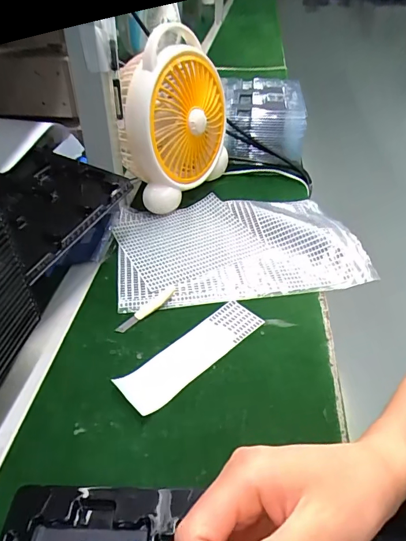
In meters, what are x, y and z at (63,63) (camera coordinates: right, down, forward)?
(-0.199, -0.296, 0.588)

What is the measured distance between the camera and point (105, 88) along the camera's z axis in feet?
1.737

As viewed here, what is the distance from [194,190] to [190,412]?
40.9cm

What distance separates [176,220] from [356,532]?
51.6cm

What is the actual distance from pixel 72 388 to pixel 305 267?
329mm

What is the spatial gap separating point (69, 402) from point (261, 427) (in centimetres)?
18.7

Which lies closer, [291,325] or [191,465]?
[191,465]

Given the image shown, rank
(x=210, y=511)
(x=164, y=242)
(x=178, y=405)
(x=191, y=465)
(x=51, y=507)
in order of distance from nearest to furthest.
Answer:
(x=210, y=511) < (x=51, y=507) < (x=191, y=465) < (x=178, y=405) < (x=164, y=242)

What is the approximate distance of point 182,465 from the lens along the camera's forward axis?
0.350 m

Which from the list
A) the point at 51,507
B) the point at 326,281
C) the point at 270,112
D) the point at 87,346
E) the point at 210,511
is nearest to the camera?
the point at 210,511

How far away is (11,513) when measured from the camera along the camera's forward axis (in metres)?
0.317

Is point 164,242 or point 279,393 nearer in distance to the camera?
point 279,393

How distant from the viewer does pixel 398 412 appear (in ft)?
1.032

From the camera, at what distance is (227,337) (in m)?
0.468

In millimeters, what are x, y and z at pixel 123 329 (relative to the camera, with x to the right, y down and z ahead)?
(-91, 67, 474)

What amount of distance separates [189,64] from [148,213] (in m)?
0.240

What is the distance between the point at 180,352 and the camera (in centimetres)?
45.1

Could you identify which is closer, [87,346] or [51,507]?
[51,507]

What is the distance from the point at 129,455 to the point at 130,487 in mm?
29

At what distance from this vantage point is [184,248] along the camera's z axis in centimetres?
58.8

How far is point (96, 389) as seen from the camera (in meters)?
0.410

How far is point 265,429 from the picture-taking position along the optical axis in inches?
15.19

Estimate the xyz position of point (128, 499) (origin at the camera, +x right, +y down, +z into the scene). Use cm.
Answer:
(-5.8, 18.0, 32.2)
